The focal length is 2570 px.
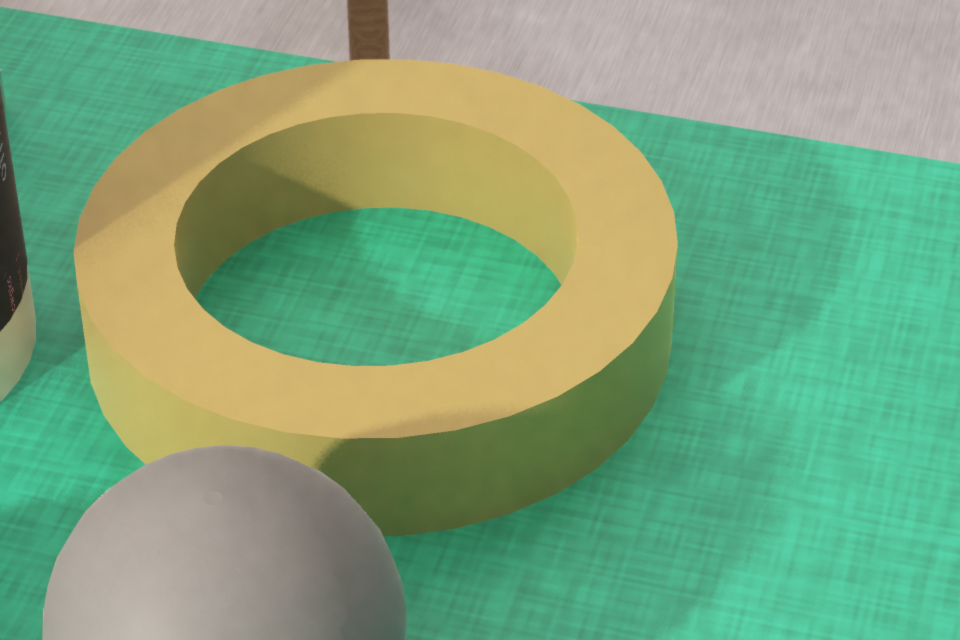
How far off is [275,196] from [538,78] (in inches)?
54.90

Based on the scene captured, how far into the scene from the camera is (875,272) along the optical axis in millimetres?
512

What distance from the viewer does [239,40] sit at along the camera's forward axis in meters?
1.940

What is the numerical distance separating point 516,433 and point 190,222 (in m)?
0.087

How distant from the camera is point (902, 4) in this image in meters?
1.973

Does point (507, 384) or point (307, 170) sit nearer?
point (507, 384)

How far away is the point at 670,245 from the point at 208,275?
0.095 metres

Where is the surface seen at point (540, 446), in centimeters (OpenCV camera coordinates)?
(1.1, 2.2, 45.4)

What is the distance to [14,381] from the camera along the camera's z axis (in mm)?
487

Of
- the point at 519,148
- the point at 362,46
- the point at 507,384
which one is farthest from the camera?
the point at 362,46

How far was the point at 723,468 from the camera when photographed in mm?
470

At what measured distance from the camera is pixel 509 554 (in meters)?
0.453

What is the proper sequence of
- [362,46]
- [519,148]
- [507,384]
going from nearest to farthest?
[507,384] < [519,148] < [362,46]

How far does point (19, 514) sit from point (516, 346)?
94 millimetres

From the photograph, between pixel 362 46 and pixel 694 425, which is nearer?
pixel 694 425

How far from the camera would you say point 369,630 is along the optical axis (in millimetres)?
386

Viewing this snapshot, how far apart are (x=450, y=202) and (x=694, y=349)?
6.3 centimetres

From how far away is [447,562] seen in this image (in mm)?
452

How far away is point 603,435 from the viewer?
466 mm

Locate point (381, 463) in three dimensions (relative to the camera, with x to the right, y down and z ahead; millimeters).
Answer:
(-17, 25, 445)

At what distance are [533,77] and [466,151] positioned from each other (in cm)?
139.7

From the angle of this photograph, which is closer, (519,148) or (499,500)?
(499,500)

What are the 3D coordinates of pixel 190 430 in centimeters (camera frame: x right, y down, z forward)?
(-5.1, 1.9, 45.3)
